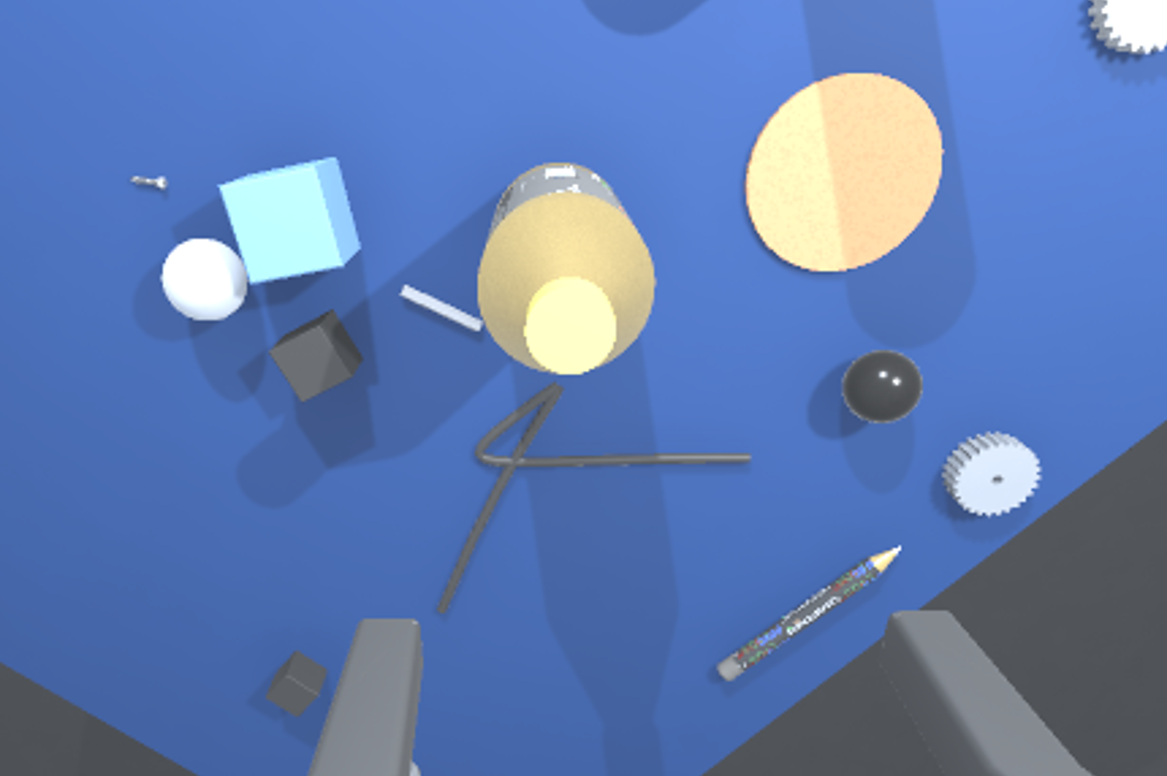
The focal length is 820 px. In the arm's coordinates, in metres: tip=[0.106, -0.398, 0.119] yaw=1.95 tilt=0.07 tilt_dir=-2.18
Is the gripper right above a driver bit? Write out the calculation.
Driver bit: pixel (441, 307)
Going straight down, the gripper lands at: (588, 324)
Gap right in the image ≈ -0.070 m
Gap up in the image ≈ -0.043 m (measured parallel to the ground, though from here the point appears above the landing spot)
Image right, in the arm's axes = (cos(yaw), sin(yaw)) = (cos(1.95), sin(1.95)) = (-0.370, 0.929)
Image up, in the arm's axes = (-sin(yaw), cos(yaw)) = (-0.929, -0.370)
Move = gap right × image right + gap up × image up = -0.070 × (-0.370, 0.929) + (-0.043) × (-0.929, -0.370) = (0.066, -0.049) m
Target = tip + move = (0.106, -0.398) + (0.066, -0.049) = (0.172, -0.447) m
Distance to move = √(0.066² + (-0.049)²) = 0.082 m
Lined up (within 0.02 m)? 0.082 ≥ 0.02, so no
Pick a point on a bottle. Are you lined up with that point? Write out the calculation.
Bottle: pixel (568, 253)
Going straight down, the gripper lands at: (588, 324)
Gap right in the image ≈ -0.006 m
Gap up in the image ≈ 0.017 m
Image right, in the arm's axes = (cos(yaw), sin(yaw)) = (cos(1.95), sin(1.95)) = (-0.370, 0.929)
Image up, in the arm's axes = (-sin(yaw), cos(yaw)) = (-0.929, -0.370)
Move = gap right × image right + gap up × image up = -0.006 × (-0.370, 0.929) + 0.017 × (-0.929, -0.370) = (-0.014, -0.012) m
Target = tip + move = (0.106, -0.398) + (-0.014, -0.012) = (0.092, -0.410) m
Distance to move = √((-0.014)² + (-0.012)²) = 0.018 m
Lined up (within 0.02 m)? 0.018 < 0.02, so yes
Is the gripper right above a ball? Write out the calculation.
Ball: pixel (883, 386)
Going straight down, the gripper lands at: (588, 324)
Gap right in the image ≈ 0.164 m
Gap up in the image ≈ -0.077 m
Image right, in the arm's axes = (cos(yaw), sin(yaw)) = (cos(1.95), sin(1.95)) = (-0.370, 0.929)
Image up, in the arm's axes = (-sin(yaw), cos(yaw)) = (-0.929, -0.370)
Move = gap right × image right + gap up × image up = 0.164 × (-0.370, 0.929) + (-0.077) × (-0.929, -0.370) = (0.011, 0.181) m
Target = tip + move = (0.106, -0.398) + (0.011, 0.181) = (0.117, -0.217) m
Distance to move = √(0.011² + 0.181²) = 0.181 m
Lined up (within 0.02 m)? 0.181 ≥ 0.02, so no
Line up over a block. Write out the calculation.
Block: pixel (291, 221)
Going straight down, the gripper lands at: (588, 324)
Gap right in the image ≈ -0.135 m
Gap up in the image ≈ 0.012 m
Image right, in the arm's axes = (cos(yaw), sin(yaw)) = (cos(1.95), sin(1.95)) = (-0.370, 0.929)
Image up, in the arm's axes = (-sin(yaw), cos(yaw)) = (-0.929, -0.370)
Move = gap right × image right + gap up × image up = -0.135 × (-0.370, 0.929) + 0.012 × (-0.929, -0.370) = (0.039, -0.130) m
Target = tip + move = (0.106, -0.398) + (0.039, -0.130) = (0.145, -0.528) m
Distance to move = √(0.039² + (-0.130)²) = 0.136 m
Lined up before moving (within 0.02 m)? 0.136 ≥ 0.02, so no
